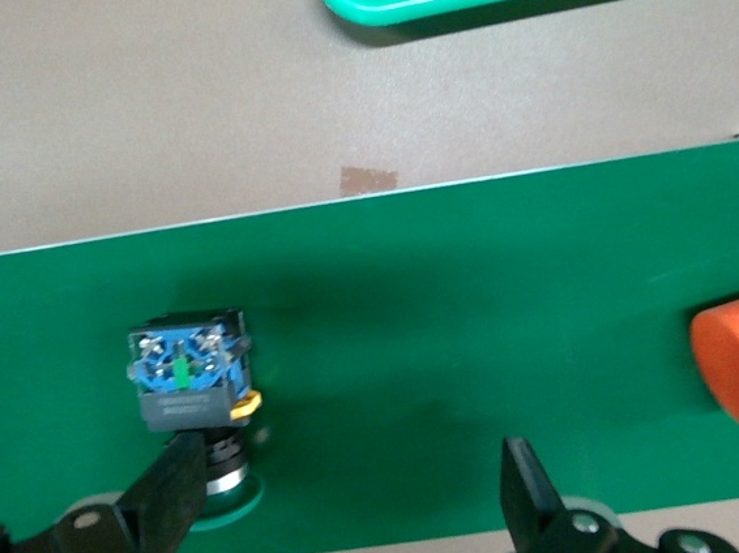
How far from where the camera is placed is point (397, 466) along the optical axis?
0.695 feet

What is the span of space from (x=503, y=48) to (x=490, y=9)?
20 millimetres

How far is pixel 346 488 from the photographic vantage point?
215 millimetres

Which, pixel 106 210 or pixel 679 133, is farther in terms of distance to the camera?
pixel 106 210

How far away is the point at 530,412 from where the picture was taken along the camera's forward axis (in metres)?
0.205

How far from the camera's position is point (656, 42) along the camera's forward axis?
24.1 centimetres

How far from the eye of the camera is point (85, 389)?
21.2cm

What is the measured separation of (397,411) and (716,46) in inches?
9.31

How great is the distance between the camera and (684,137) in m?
0.249

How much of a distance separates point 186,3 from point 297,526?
0.832ft

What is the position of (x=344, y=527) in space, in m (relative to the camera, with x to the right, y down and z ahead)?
(-0.011, 0.108, 0.218)

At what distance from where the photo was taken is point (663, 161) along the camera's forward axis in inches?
7.28

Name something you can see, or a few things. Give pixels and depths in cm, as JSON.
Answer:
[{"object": "button", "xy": [189, 376], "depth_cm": 18.4}]

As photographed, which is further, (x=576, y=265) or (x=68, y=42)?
(x=68, y=42)

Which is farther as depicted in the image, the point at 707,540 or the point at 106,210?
the point at 106,210

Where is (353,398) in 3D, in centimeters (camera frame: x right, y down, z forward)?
(-0.6, 5.0, 20.8)

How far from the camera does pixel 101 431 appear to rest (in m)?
0.215

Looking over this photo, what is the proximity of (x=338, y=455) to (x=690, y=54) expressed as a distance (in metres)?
0.256
